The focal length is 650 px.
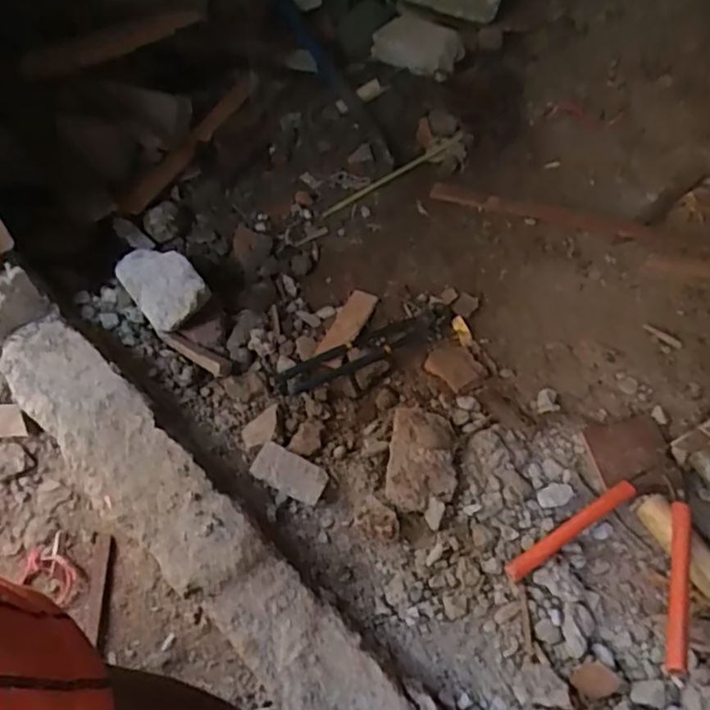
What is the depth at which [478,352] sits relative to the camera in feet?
2.50

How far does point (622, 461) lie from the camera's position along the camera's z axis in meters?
0.67

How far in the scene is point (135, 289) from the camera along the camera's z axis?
0.73 metres

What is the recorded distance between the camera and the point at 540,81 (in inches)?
41.84

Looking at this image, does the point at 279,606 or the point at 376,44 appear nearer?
the point at 279,606

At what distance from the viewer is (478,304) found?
0.80m

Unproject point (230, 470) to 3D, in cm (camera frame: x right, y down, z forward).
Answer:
(-12.7, 11.8, 66.6)

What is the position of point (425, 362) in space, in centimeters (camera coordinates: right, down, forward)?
(8.1, 0.9, 74.7)

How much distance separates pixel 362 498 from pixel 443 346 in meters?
0.21

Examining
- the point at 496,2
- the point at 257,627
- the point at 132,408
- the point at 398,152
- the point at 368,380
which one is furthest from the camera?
the point at 496,2

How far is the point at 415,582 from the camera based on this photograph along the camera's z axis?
61.6 cm

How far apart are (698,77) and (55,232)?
1015 millimetres

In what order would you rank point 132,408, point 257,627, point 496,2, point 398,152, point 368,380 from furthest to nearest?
point 496,2
point 398,152
point 368,380
point 132,408
point 257,627

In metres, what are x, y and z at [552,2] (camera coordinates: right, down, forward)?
(0.355, -0.634, 1.172)

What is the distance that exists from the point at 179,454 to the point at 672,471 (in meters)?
0.48

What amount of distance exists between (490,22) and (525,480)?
84.4cm

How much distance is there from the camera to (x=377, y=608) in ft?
1.97

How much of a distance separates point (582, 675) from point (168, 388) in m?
0.50

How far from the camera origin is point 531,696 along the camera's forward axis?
543 millimetres

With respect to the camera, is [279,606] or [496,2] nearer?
[279,606]

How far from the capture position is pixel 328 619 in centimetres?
55.8

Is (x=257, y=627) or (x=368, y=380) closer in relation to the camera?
(x=257, y=627)

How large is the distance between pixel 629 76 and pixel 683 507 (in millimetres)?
760
